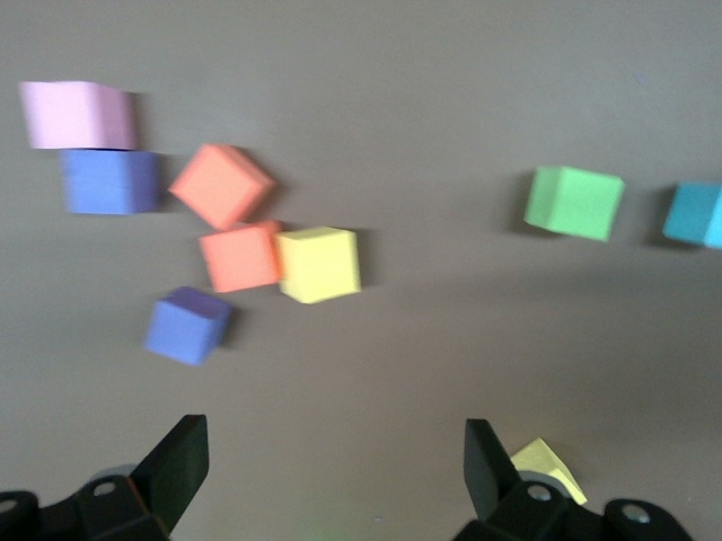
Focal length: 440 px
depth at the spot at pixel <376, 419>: 55 cm
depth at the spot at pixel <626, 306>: 51 cm
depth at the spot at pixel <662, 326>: 52 cm
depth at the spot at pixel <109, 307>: 52 cm
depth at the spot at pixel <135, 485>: 11 cm
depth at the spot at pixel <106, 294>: 52 cm
